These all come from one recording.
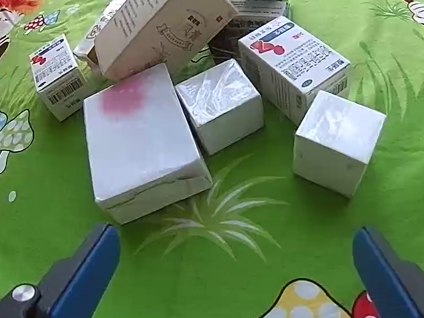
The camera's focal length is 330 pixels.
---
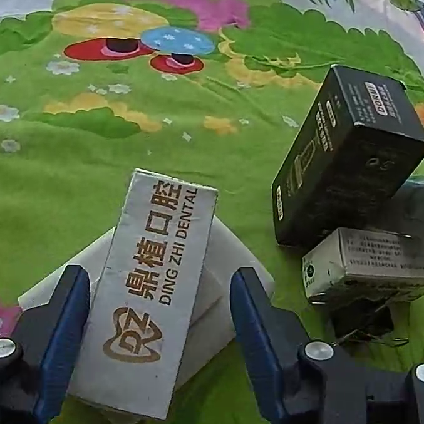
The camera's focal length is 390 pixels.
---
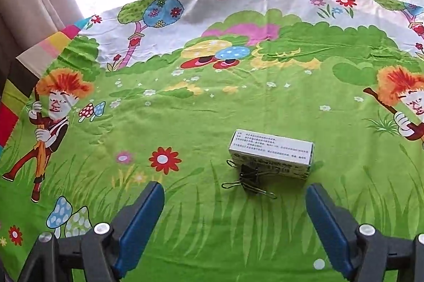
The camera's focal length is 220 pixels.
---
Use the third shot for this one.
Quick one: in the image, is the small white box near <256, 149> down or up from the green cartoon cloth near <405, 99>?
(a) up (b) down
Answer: (b) down
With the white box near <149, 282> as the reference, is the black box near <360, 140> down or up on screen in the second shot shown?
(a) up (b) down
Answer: (a) up
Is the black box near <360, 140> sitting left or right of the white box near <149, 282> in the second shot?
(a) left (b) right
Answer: (b) right
